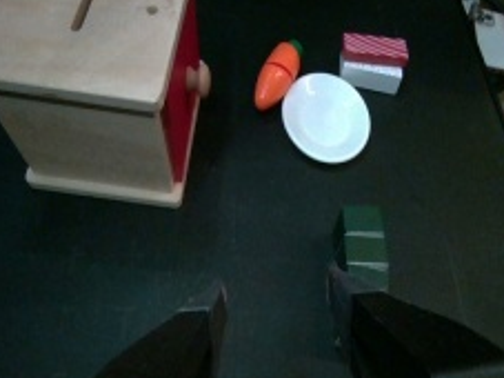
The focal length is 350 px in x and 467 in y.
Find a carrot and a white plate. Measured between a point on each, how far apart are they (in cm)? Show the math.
Carrot: pixel (278, 74), depth: about 41.4 cm
White plate: pixel (327, 118), depth: about 41.8 cm
Gap in the image plane: about 7.0 cm
Depth gap = 41.8 - 41.4 = 0.4 cm
Total distance = sqrt(gap in the image plane^2 + depth gap^2) = sqrt(7.0^2 + 0.4^2) = 7.0 cm
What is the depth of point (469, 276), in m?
0.352
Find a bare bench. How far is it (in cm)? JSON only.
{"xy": [187, 261], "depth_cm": 33.3}
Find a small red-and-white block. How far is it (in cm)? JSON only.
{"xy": [376, 58], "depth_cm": 43.8}
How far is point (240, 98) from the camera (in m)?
0.417
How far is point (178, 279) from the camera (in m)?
0.325
